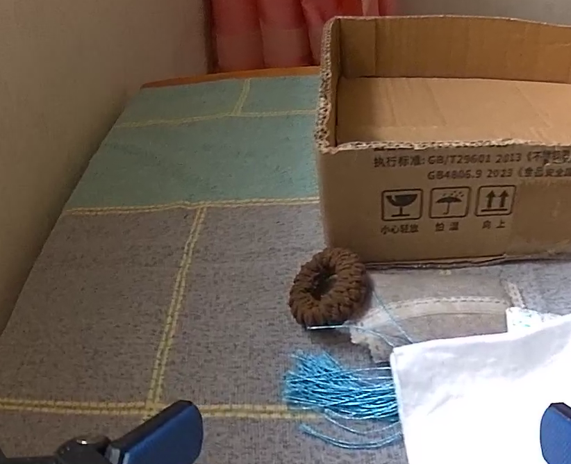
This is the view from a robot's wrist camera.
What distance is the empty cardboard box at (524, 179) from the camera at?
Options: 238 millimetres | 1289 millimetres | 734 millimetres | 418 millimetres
238 millimetres
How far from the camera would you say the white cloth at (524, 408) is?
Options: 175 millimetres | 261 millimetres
175 millimetres
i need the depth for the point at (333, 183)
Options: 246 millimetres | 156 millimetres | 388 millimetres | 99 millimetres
246 millimetres
